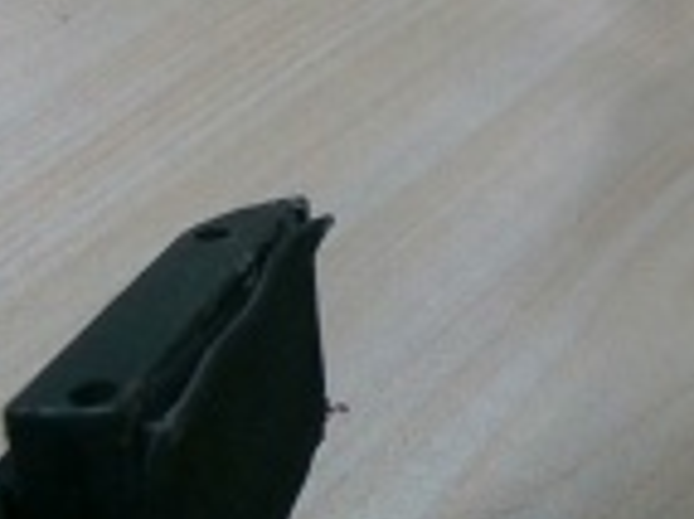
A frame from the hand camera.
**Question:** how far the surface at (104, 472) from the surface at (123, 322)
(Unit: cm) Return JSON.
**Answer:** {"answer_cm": 1.3}

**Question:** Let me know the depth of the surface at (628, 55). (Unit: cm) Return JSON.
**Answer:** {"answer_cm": 16.6}

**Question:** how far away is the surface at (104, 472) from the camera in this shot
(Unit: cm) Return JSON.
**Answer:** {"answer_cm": 7.1}

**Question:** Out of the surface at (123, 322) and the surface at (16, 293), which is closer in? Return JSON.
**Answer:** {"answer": "surface at (123, 322)"}

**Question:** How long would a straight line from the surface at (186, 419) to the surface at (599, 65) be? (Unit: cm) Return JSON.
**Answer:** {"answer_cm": 11.3}

